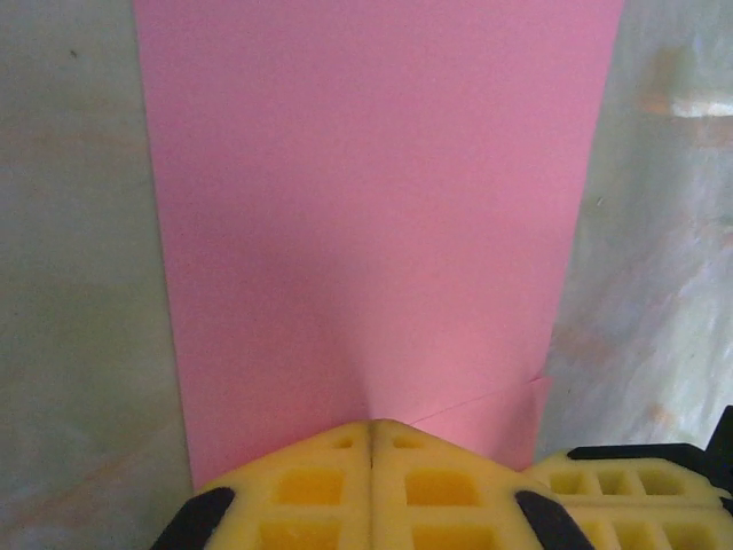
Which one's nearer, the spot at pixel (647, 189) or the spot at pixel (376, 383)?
The spot at pixel (376, 383).

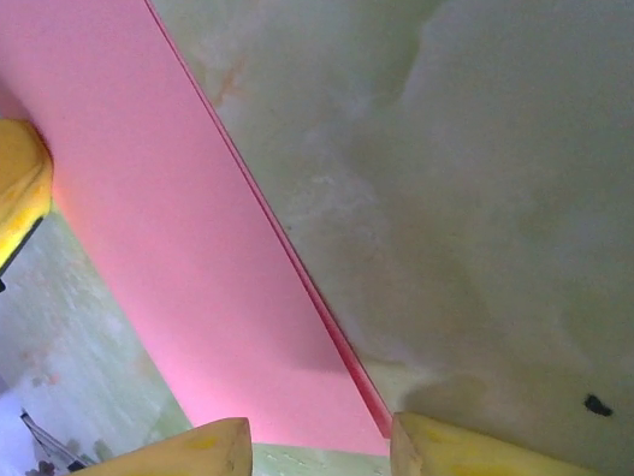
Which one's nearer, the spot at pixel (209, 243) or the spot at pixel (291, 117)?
The spot at pixel (291, 117).

